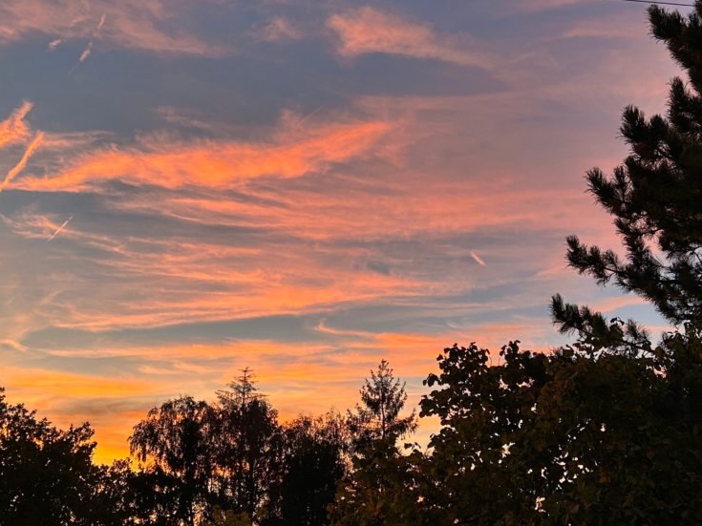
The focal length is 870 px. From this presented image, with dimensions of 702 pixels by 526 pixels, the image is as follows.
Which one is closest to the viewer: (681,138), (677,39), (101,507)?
(681,138)

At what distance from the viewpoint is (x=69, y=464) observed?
40.1m

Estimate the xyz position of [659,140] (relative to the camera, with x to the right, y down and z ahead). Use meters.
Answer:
(5.73, -2.27, 16.24)

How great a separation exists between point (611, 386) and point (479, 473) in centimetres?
223

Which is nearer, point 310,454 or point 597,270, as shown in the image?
point 597,270

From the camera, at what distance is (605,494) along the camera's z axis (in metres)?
11.1

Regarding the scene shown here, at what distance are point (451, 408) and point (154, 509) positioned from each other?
44319mm

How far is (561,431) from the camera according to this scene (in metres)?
12.0

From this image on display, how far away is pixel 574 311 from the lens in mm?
17125

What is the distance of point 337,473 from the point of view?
167ft

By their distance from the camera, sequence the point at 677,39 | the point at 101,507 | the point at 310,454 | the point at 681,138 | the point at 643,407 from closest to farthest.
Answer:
the point at 643,407
the point at 681,138
the point at 677,39
the point at 101,507
the point at 310,454

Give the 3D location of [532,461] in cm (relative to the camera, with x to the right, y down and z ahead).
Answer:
(256, 280, 1220)

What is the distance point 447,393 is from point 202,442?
4362 cm

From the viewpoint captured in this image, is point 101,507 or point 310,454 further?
point 310,454

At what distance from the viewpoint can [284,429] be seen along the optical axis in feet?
184

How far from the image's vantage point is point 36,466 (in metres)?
39.1

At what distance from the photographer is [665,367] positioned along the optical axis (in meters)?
13.0

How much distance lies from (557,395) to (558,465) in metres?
1.09

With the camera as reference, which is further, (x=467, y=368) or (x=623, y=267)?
(x=623, y=267)

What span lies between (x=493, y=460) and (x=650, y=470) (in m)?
2.24

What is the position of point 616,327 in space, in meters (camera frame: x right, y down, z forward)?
(4.58, 1.12, 15.01)

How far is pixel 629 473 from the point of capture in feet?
36.8

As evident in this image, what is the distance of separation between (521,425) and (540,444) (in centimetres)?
108
